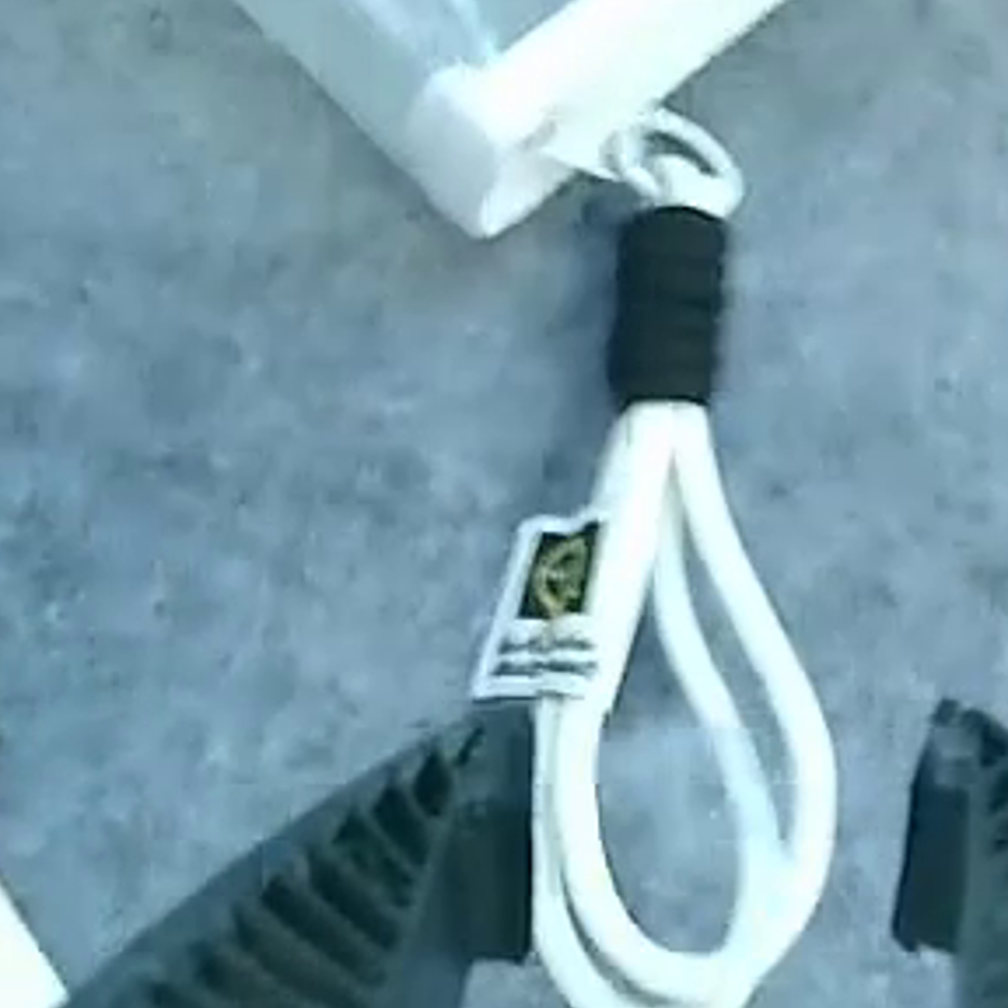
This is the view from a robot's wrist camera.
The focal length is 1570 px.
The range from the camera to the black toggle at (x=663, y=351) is twenty-two centimetres.
